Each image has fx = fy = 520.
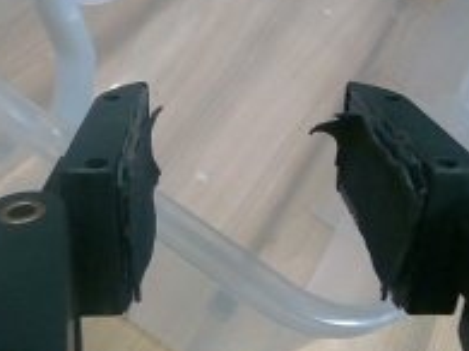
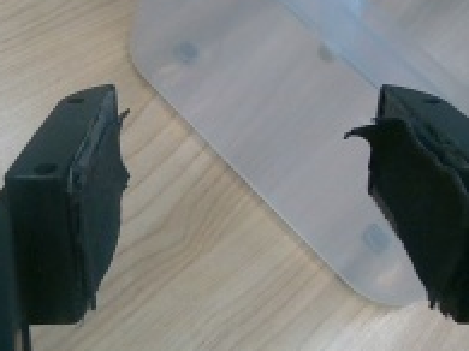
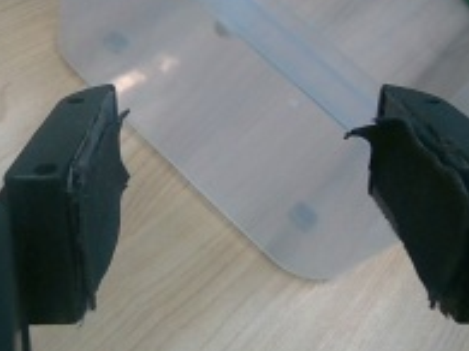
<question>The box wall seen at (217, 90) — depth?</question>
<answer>177mm.</answer>
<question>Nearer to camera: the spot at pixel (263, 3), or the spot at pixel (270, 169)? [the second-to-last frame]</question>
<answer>The spot at pixel (263, 3).</answer>
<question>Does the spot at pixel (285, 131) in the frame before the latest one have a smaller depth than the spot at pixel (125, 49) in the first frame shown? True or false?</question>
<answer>True.</answer>
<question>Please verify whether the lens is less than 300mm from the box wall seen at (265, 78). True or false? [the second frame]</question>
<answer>True.</answer>
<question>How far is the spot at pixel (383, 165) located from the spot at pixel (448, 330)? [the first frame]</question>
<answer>192mm.</answer>
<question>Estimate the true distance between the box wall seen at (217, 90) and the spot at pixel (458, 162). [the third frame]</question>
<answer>105mm.</answer>
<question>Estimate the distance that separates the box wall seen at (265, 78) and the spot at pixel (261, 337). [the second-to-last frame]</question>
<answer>95mm.</answer>
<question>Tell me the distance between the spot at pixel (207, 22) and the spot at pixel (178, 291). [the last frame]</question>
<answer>102mm.</answer>
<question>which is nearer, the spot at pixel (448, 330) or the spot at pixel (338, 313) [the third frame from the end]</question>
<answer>The spot at pixel (338, 313).</answer>
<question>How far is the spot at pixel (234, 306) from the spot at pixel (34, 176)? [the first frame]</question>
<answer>76mm.</answer>
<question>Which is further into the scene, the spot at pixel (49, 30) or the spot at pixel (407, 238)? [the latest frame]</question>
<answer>The spot at pixel (49, 30).</answer>
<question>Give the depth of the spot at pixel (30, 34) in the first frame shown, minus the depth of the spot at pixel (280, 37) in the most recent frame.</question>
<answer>127mm.</answer>
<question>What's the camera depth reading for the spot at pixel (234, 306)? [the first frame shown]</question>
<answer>160mm.</answer>
